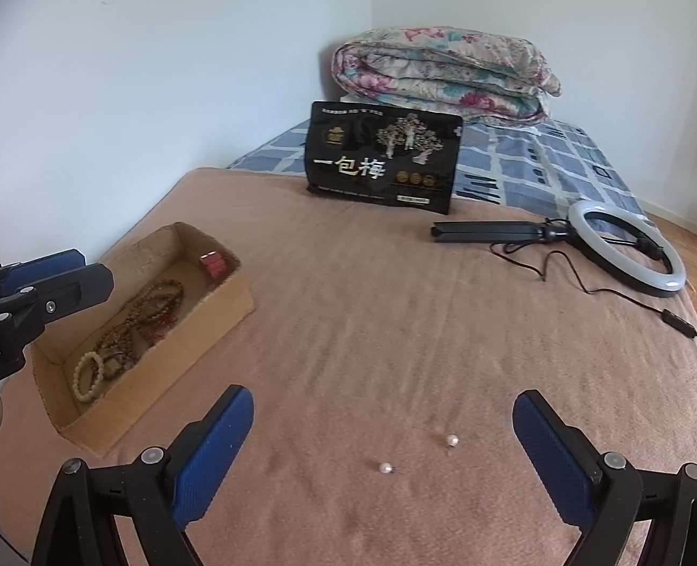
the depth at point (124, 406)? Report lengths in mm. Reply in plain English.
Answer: The camera's distance to point (124, 406) comes out to 234 mm.
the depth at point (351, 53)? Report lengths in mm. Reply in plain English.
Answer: The camera's distance to point (351, 53) comes out to 886 mm.
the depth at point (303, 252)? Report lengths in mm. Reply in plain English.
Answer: The camera's distance to point (303, 252) comes out to 424 mm.
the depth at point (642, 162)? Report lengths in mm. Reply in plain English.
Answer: The camera's distance to point (642, 162) comes out to 1033 mm.
